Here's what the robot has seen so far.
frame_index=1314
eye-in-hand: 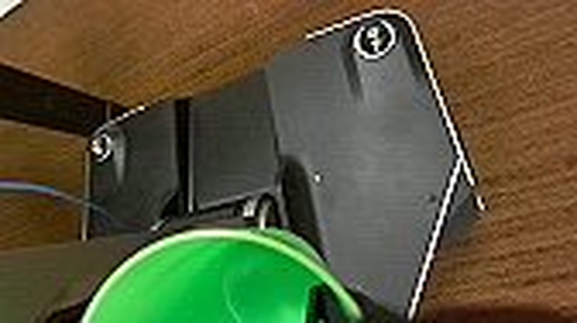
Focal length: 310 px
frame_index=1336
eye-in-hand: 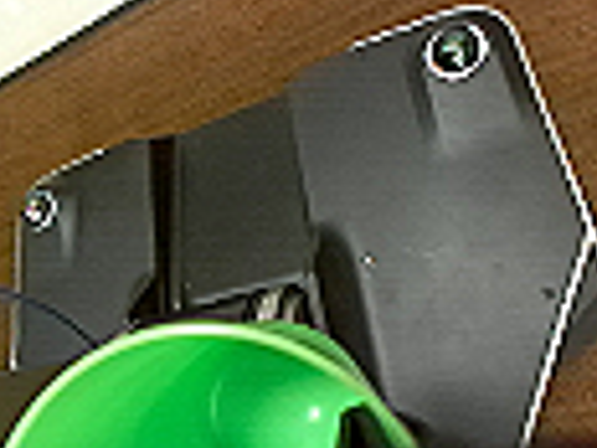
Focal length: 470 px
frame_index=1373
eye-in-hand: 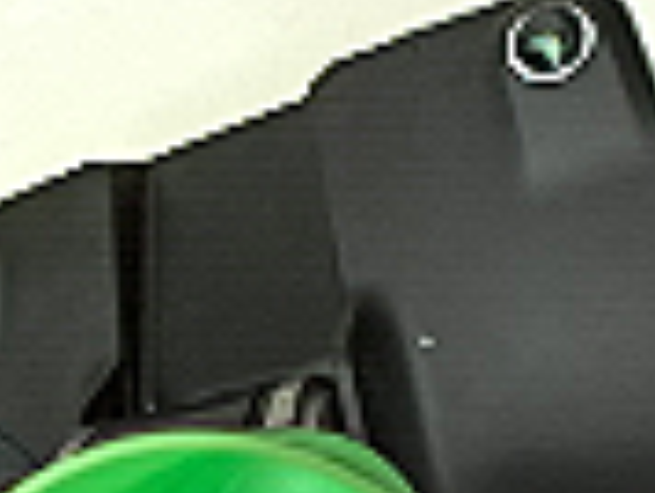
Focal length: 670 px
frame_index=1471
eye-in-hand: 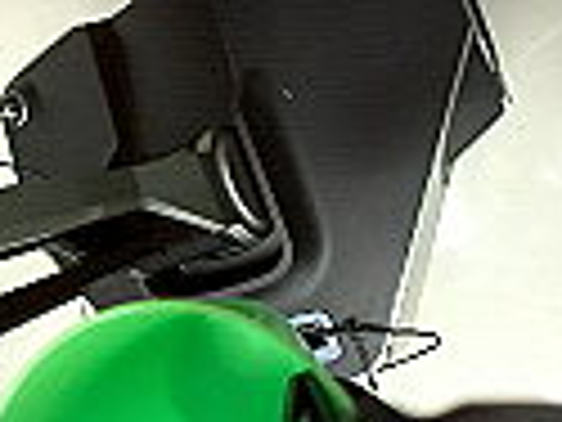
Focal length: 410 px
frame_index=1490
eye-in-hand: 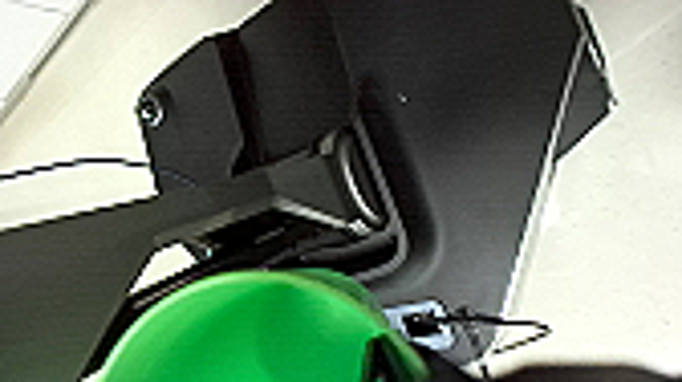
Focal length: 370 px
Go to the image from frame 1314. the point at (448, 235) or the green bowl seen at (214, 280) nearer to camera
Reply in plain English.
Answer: Of the point at (448, 235) and the green bowl seen at (214, 280), the camera is closer to the green bowl seen at (214, 280).
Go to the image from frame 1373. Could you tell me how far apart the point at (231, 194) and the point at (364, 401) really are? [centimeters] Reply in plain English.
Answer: Taking depth into account, the point at (231, 194) and the point at (364, 401) are 24.6 centimeters apart.
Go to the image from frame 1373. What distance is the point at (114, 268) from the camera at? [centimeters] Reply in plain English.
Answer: The point at (114, 268) has a depth from the camera of 54.6 centimeters.
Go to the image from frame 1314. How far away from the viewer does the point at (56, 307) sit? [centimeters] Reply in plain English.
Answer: The point at (56, 307) appears at a camera distance of 18.9 centimeters.
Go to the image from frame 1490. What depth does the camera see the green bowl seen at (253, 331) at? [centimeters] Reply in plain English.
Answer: The green bowl seen at (253, 331) lies at roughly 16.8 centimeters from the camera.
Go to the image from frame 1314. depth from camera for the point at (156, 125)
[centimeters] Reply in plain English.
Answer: The scene depth at the point at (156, 125) is 58.2 centimeters.
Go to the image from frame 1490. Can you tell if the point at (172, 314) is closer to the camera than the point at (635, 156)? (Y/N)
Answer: Y
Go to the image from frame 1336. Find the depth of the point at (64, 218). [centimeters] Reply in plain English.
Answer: The photo places the point at (64, 218) at a depth of 60.6 centimeters.
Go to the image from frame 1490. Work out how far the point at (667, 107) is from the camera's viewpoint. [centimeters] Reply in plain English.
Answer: The camera is separated from the point at (667, 107) by 54.5 centimeters.
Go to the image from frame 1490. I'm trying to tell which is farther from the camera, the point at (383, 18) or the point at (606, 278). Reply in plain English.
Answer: Between the point at (606, 278) and the point at (383, 18), the one that lies farther from the camera is the point at (606, 278).
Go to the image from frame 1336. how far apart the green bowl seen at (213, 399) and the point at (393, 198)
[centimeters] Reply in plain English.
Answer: The green bowl seen at (213, 399) and the point at (393, 198) are 29.8 centimeters apart.
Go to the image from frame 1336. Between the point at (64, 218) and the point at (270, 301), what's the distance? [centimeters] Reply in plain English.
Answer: The actual distance between the point at (64, 218) and the point at (270, 301) is close to 36.5 centimeters.
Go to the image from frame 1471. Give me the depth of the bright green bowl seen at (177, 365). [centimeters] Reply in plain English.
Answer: As far as I can tell, the bright green bowl seen at (177, 365) is 16.6 centimeters from the camera.
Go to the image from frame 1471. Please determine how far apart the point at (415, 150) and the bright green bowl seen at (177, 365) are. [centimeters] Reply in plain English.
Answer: The actual distance between the point at (415, 150) and the bright green bowl seen at (177, 365) is close to 30.5 centimeters.
